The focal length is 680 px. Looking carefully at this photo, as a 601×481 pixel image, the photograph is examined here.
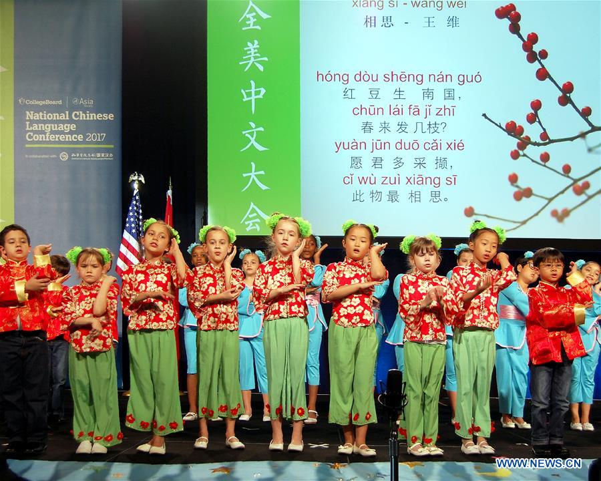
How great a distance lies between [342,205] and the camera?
6184 millimetres

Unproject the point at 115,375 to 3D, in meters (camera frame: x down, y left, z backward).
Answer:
(0.86, 1.19, -4.35)

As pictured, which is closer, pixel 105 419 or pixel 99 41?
pixel 105 419

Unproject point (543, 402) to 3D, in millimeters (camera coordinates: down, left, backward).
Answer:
(1008, -1512, -4227)

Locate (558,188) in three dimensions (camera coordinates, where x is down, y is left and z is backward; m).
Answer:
(-0.48, -2.35, -6.18)

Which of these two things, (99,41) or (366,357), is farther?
(99,41)

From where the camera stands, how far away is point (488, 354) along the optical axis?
4.28 meters

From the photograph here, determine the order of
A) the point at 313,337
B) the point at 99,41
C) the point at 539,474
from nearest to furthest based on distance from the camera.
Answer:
the point at 539,474, the point at 313,337, the point at 99,41

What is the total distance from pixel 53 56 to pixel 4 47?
1.72 feet

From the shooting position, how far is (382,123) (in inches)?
244

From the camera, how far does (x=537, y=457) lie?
13.8 ft

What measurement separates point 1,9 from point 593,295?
20.9 feet

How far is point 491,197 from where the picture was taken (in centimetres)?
618

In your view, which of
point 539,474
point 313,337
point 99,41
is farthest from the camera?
point 99,41

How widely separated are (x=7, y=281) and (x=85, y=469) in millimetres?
1270

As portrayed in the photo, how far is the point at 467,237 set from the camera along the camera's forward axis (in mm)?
6203

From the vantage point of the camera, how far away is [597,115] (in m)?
6.17

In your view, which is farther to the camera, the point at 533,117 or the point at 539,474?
the point at 533,117

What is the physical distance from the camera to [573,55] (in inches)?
244

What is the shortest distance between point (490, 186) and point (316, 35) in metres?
2.12

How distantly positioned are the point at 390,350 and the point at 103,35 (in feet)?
14.5

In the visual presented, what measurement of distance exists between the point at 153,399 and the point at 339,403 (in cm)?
115

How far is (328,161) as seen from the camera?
6207 mm
